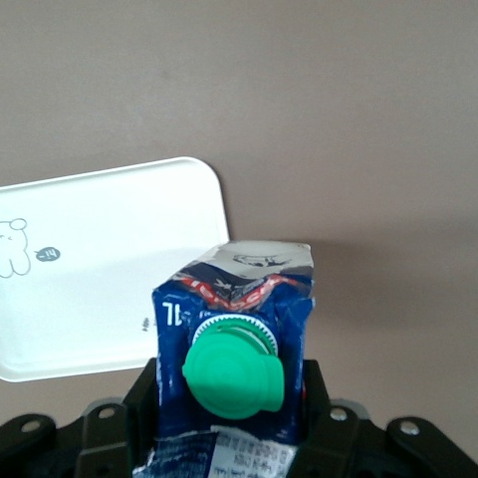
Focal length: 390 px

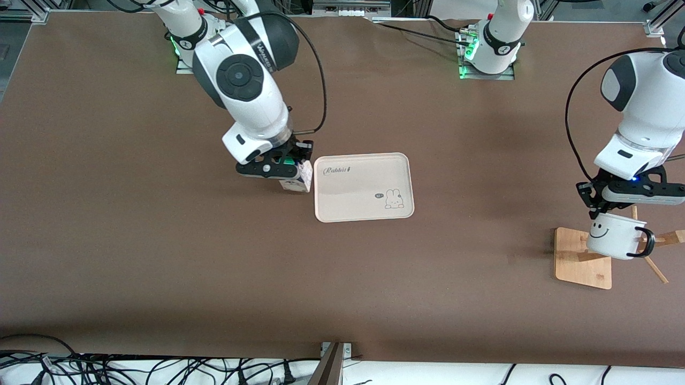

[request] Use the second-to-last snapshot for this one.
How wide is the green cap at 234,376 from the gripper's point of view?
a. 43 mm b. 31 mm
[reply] b.
